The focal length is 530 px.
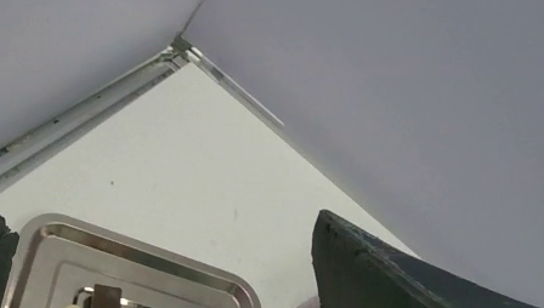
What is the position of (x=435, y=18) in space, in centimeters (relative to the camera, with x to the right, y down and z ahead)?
(19.2, -16.3, 68.0)

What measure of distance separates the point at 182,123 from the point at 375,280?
60.8cm

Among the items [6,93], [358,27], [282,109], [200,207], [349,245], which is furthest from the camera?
[282,109]

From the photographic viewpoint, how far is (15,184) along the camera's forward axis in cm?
48.7

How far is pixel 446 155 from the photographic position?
757 mm

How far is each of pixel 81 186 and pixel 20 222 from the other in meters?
0.08

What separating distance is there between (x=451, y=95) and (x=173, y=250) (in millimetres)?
406

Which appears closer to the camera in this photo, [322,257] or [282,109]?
[322,257]

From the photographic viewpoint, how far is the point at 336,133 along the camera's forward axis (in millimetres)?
804

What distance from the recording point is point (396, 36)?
70.7 centimetres

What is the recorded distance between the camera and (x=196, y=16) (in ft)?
2.64

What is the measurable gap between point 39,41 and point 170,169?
0.24 m

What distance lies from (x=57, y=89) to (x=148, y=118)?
13.5cm

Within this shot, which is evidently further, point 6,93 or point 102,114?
point 102,114

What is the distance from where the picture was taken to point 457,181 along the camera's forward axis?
0.77 meters

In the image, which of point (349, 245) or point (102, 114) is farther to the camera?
point (102, 114)

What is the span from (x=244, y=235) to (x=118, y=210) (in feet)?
0.53

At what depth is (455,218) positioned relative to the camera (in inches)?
31.27

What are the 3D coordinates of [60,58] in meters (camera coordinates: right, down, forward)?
(-0.214, -0.097, 0.505)

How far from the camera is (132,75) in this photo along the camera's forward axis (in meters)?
0.73

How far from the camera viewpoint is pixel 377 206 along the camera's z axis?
825 millimetres

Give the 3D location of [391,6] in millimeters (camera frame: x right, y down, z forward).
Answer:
(144, -183, 692)

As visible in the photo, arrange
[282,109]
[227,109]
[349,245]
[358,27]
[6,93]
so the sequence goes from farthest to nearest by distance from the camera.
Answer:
[282,109] > [227,109] > [358,27] > [6,93] > [349,245]
